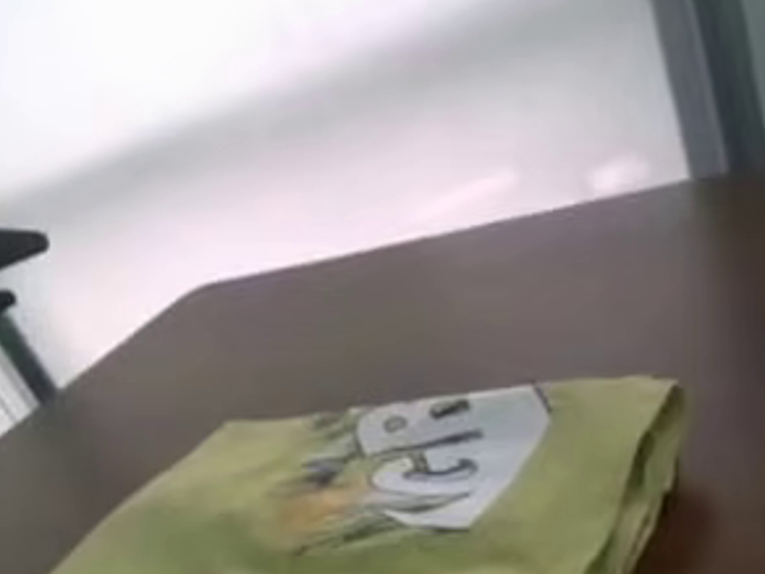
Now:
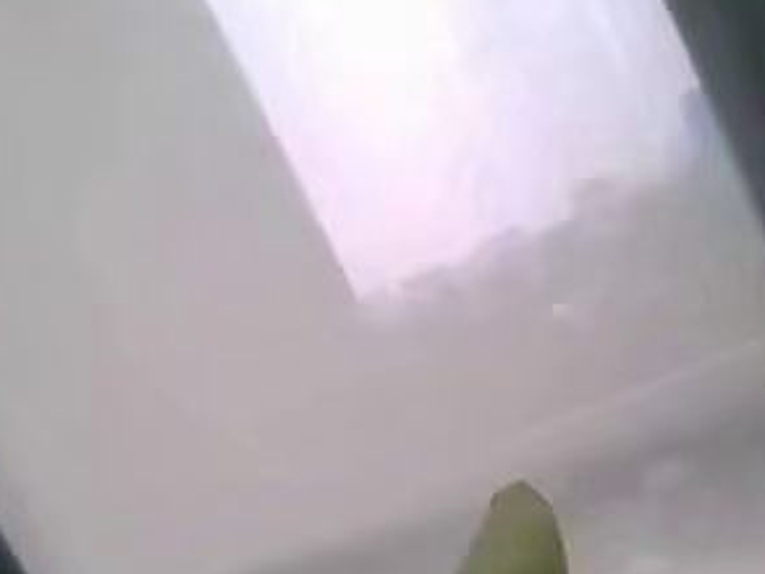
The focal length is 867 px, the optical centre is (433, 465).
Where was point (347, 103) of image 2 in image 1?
out of view
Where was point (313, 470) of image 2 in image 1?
[174, 45]
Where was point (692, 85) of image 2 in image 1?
out of view
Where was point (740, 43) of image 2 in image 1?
out of view
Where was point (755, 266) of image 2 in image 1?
out of view
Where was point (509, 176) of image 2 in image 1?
out of view
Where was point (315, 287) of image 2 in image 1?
out of view
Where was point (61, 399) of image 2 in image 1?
out of view
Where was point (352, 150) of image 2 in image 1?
out of view
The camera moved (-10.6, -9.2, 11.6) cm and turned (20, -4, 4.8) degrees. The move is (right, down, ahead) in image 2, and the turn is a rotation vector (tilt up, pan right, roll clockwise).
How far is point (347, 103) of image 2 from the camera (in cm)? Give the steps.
Match in image 1: out of view, so can't triangulate
Depth ≈ 78.2 cm
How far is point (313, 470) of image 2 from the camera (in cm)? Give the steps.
Match in image 1: (174, 45)
Lens distortion: small
Without the rotation = (174, 45) rotated by (-20, 4, -4.8) degrees = (241, 398)
Shift in x = 241 - 313 = -72 px
Pixels from centre = 241 - 433 = -192 px
Depth = (focal length × move right - pixels from centre × move ahead) / shift = (867 × (-10.6) - (-192) × 11.6) / (-72) = (-9190.2 - (-2227.2)) / (-72) = -6963 / (-72) = 96.7 cm
